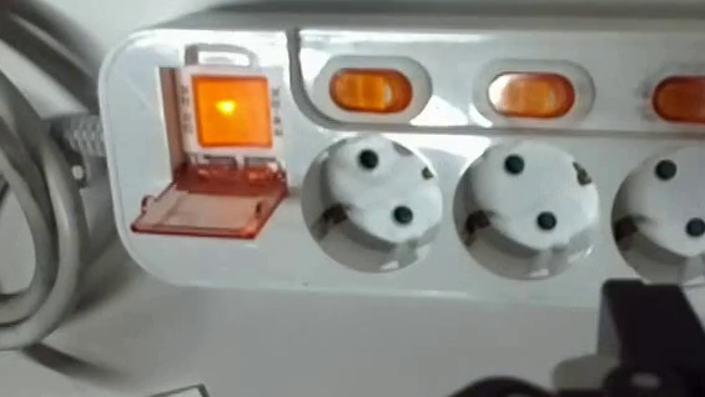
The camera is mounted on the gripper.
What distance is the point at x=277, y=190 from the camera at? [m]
0.254 m.
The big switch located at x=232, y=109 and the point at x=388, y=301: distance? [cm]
8.6 cm.
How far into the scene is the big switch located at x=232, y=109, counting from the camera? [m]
0.256 m.
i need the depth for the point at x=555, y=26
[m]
0.235 m.
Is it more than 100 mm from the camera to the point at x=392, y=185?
Yes.
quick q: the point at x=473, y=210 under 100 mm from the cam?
No.
